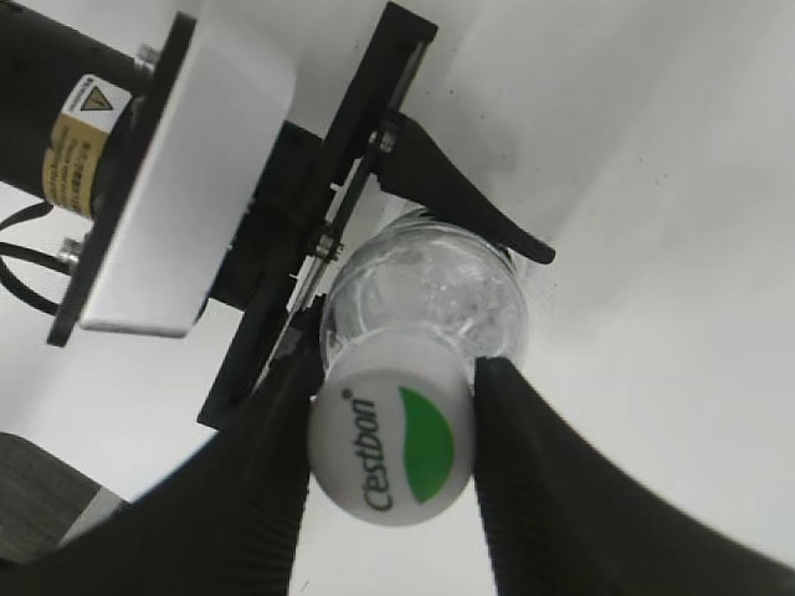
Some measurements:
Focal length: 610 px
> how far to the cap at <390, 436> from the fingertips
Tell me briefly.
From the end effector fingertips to the cap at <390, 436> it is 2.0 centimetres.
